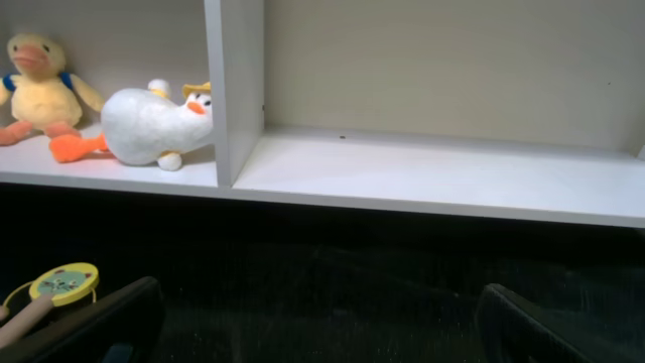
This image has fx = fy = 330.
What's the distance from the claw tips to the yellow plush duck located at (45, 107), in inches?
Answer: 17.5in
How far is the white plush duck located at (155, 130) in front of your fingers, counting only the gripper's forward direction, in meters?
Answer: 0.218m
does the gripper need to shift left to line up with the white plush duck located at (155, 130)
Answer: Yes
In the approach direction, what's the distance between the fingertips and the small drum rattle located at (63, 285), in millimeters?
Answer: 132mm
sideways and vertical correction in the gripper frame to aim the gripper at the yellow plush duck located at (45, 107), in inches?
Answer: Left: 12.9in, down: 1.1in
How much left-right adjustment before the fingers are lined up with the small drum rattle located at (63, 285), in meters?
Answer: Left: 0.227m
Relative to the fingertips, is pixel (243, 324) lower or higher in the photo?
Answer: Lower
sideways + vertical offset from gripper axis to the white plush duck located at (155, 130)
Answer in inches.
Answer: Left: 6.2in, down: 1.1in
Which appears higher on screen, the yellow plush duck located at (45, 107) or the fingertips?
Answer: The yellow plush duck located at (45, 107)
